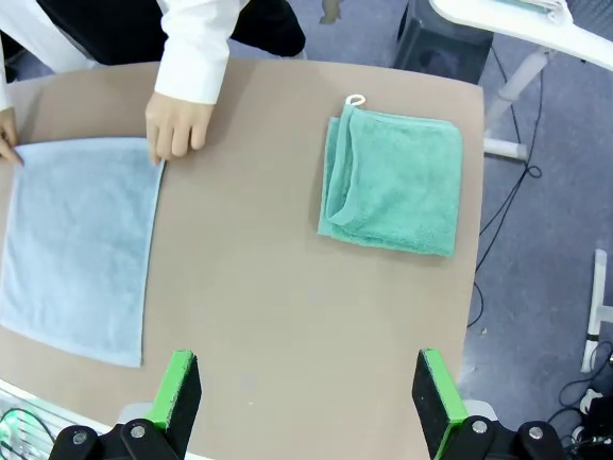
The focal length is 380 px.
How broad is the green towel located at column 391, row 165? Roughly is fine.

18cm, roughly.

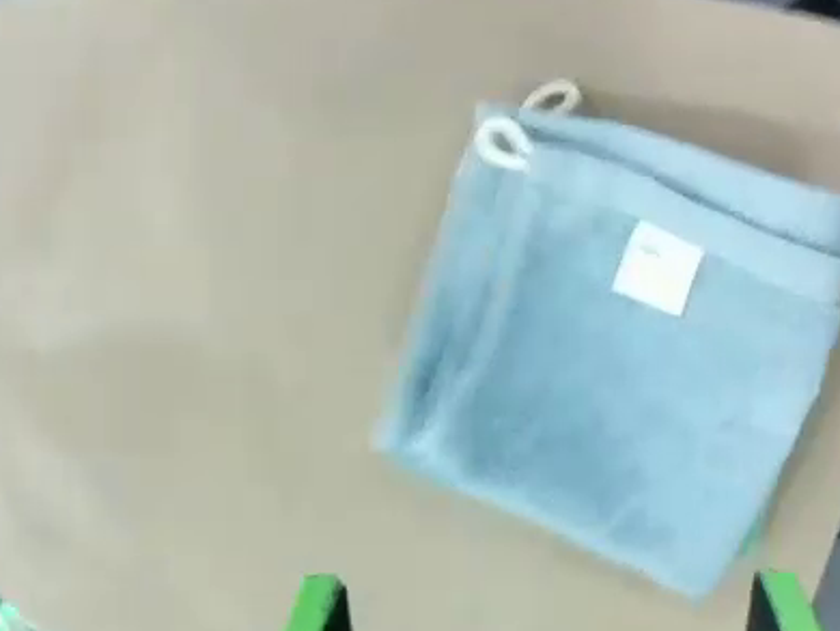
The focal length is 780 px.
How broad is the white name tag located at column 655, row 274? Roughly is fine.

3cm, roughly.

